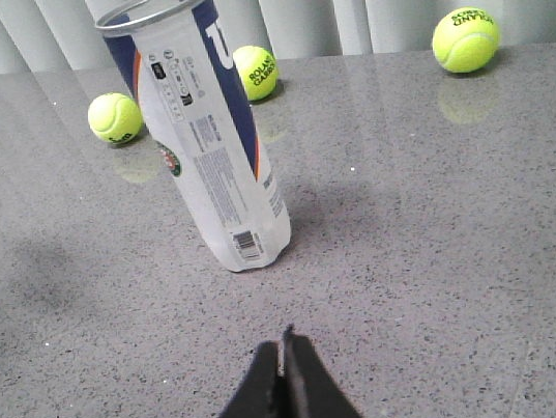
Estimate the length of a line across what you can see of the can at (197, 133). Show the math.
True span ≈ 6.7 cm
Endpoints: (160, 152), (250, 107)
Span in the image = √((250 − 160)² + (152 − 107)²) = 101 px
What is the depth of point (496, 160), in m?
0.444
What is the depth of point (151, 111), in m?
0.316
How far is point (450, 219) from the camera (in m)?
0.403
